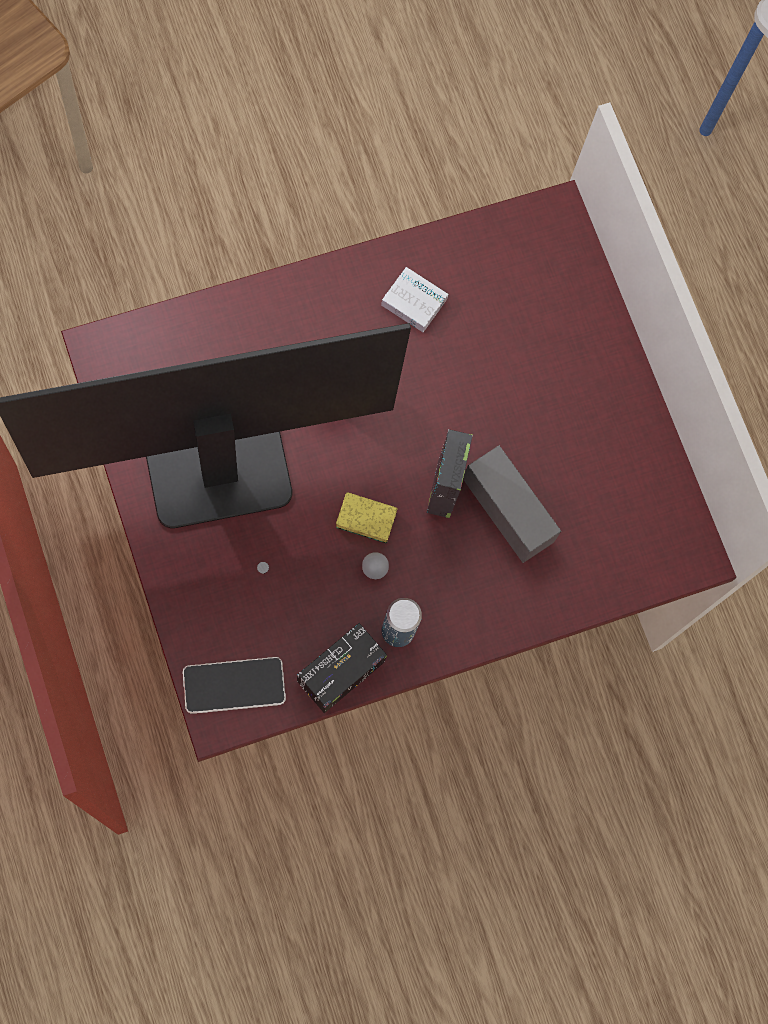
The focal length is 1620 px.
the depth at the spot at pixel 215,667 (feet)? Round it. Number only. 8
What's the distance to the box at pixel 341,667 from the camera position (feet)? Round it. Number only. 8
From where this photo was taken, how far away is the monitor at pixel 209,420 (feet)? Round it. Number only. 8
